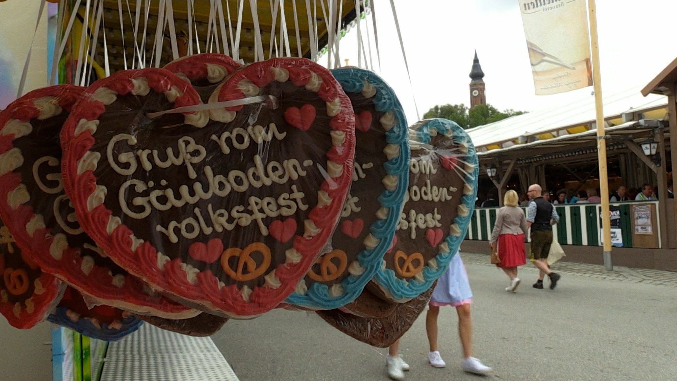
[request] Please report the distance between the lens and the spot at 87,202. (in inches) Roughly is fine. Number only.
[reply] 30
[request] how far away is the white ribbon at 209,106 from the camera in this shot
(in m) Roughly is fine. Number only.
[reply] 0.82
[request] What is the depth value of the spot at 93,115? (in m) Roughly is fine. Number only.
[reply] 0.78
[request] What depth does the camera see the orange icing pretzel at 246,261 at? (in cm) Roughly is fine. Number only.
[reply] 83
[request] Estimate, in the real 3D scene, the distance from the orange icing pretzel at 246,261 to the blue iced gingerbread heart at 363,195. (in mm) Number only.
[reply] 158
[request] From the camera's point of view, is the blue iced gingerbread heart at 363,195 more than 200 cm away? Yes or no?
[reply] no
